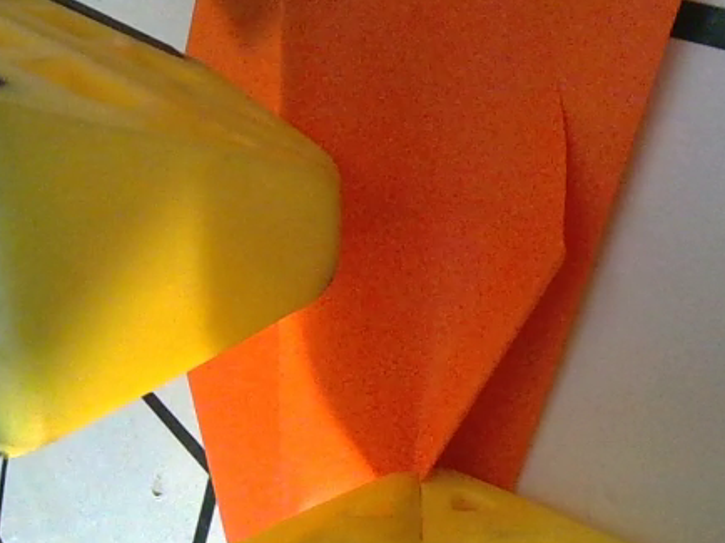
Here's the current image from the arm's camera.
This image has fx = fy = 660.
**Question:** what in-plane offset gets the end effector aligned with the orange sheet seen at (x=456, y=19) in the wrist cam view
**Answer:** Right 4 mm, then up 63 mm.

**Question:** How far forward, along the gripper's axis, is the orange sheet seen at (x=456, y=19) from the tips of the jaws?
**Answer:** 22 mm.

